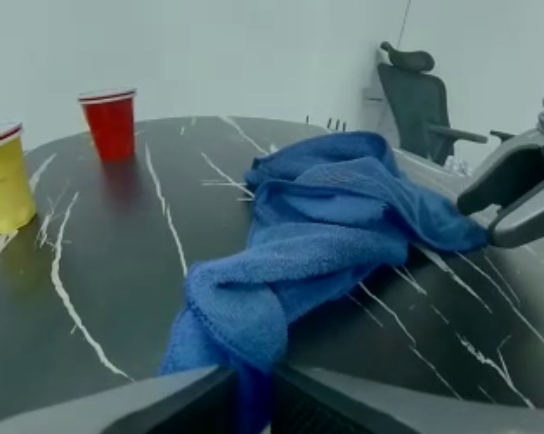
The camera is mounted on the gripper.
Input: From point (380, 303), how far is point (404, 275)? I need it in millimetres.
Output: 38 mm
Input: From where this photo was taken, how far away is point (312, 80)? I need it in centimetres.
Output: 117.9 cm
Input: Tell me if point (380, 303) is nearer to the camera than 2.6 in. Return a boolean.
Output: false
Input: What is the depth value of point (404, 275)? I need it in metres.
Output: 0.173 m
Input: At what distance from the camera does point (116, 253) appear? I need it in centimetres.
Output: 16.0 cm
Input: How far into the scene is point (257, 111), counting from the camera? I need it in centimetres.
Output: 106.4 cm
